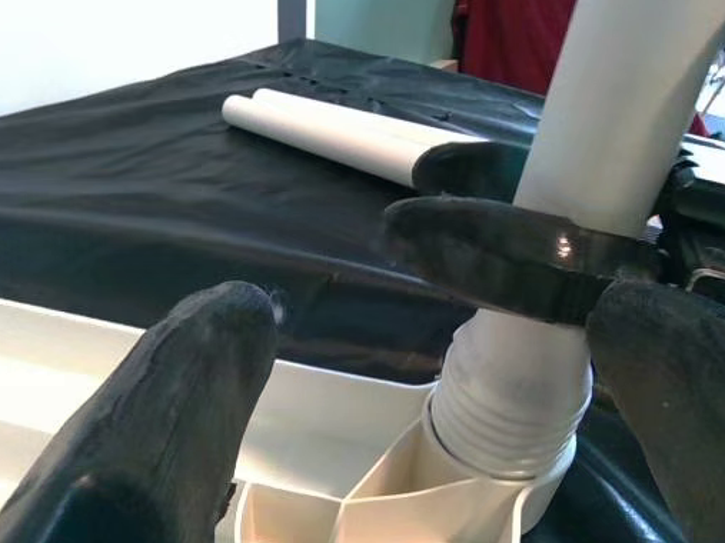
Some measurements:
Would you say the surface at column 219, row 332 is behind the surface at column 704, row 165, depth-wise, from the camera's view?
no
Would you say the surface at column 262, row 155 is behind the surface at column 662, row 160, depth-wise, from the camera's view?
yes
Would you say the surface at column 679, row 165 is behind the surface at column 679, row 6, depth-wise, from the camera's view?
yes
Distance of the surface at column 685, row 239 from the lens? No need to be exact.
about 6 in
